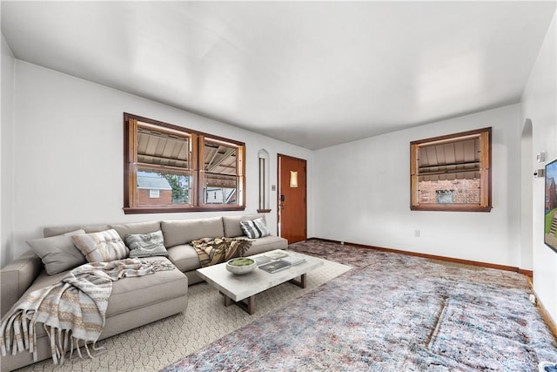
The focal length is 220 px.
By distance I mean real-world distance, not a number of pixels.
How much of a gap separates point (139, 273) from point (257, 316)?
3.90 feet

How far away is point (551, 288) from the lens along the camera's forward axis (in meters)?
1.91

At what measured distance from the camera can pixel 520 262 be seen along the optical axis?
10.9 feet

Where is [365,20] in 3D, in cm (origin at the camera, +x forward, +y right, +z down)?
(174, 70, -133)

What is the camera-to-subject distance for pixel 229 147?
4426 mm

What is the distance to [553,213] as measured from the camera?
175 centimetres

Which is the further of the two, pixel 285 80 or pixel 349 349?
pixel 285 80

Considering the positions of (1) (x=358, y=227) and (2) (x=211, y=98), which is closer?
(2) (x=211, y=98)

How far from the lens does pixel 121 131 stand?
298 centimetres

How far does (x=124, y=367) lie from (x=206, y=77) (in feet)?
9.10

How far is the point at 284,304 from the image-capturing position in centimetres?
237

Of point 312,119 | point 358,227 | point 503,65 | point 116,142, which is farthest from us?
point 358,227

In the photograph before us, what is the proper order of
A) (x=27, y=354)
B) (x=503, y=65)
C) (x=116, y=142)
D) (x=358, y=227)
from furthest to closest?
(x=358, y=227) → (x=116, y=142) → (x=503, y=65) → (x=27, y=354)

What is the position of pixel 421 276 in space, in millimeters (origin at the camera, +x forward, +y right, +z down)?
(3176, 2102, 1329)

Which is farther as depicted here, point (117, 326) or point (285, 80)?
point (285, 80)

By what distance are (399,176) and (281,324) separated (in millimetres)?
3911

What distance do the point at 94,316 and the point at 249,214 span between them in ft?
10.0

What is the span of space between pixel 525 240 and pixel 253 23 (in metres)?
4.63

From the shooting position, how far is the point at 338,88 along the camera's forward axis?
284 centimetres

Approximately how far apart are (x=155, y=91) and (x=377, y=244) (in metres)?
5.09

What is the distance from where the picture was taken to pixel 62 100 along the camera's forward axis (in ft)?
8.38

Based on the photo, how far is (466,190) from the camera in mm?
4285

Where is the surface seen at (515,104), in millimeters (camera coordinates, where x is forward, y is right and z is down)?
(3365, 3690, -1273)
